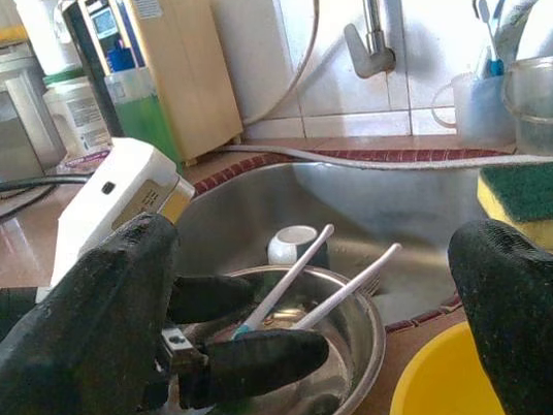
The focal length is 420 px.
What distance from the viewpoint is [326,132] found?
68.1 cm

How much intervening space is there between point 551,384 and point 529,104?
0.40 metres

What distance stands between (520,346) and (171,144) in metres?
0.57

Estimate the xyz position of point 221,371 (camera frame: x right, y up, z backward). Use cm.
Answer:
(-2.3, -6.8, -17.1)

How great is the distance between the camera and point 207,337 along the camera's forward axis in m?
0.25

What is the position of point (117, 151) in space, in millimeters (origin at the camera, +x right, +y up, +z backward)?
(-65, 23, -168)

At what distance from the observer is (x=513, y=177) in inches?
13.01

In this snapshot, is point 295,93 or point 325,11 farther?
point 295,93

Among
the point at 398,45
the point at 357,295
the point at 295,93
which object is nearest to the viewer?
the point at 357,295

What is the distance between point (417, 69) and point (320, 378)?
459mm

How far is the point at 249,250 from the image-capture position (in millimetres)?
653

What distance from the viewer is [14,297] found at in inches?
5.90

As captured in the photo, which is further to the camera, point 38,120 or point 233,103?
point 38,120

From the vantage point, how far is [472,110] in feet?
1.53

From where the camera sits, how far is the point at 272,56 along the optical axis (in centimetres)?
68.3

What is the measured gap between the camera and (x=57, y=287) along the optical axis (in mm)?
67

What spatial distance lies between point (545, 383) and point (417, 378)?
0.217ft

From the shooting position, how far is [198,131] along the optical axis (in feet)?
2.20

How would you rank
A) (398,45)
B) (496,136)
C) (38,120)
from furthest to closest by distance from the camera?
(38,120)
(398,45)
(496,136)

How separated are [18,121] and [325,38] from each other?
617mm

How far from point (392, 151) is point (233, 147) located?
0.953ft

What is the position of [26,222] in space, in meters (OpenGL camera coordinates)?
(-0.376, -0.022, -0.622)

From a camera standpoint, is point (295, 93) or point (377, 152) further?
point (295, 93)
